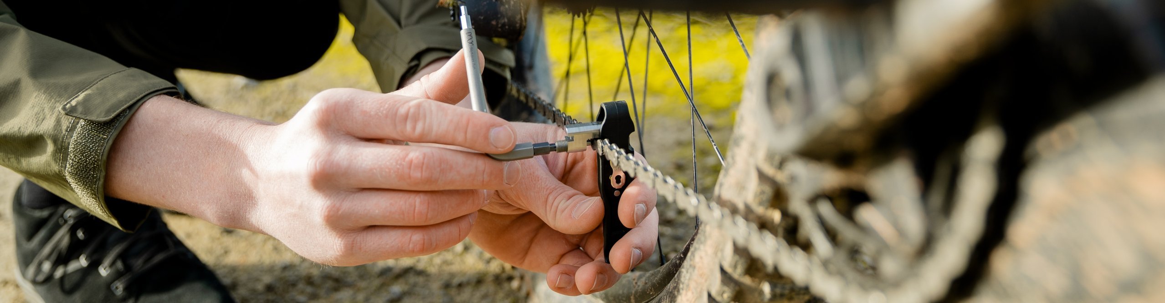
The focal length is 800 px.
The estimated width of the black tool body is two centimetres.
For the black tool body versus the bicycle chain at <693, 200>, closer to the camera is the bicycle chain.
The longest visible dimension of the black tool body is nine centimetres.
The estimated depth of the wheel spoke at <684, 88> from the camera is forty-nine centimetres.
